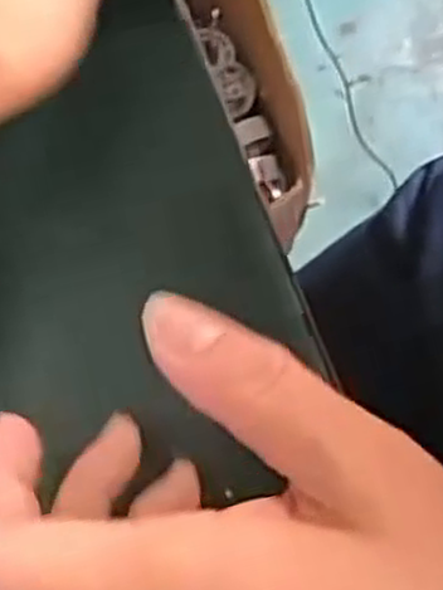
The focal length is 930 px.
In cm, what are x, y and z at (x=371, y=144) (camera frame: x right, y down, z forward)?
(17.6, -17.7, 113.7)

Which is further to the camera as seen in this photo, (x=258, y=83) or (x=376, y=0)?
(x=376, y=0)

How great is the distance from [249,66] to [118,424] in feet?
2.52

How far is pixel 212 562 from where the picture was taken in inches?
6.79

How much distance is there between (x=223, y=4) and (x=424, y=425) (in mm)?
572

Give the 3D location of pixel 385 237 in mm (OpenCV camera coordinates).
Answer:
(91, -32, 536)

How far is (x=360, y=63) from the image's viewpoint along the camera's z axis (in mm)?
1152

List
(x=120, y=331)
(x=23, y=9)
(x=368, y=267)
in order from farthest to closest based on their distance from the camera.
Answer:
(x=368, y=267), (x=120, y=331), (x=23, y=9)

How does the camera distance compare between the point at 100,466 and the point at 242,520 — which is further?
the point at 100,466

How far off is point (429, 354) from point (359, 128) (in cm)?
70.0

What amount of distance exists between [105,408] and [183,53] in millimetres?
126

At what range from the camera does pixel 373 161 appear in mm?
1126

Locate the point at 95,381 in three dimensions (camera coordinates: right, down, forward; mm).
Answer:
(-42, 29, 308)

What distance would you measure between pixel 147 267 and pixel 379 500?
0.16 m

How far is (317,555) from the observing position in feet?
0.58

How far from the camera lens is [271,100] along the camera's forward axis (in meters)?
0.93

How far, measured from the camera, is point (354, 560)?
17.8 cm

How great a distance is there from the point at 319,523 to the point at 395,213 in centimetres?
38.4

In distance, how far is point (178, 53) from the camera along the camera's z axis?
1.076ft

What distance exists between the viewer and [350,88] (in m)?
1.14

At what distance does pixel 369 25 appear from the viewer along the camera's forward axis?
116.4 cm

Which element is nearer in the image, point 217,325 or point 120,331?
point 217,325

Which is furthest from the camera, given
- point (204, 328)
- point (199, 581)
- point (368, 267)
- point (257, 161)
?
point (257, 161)
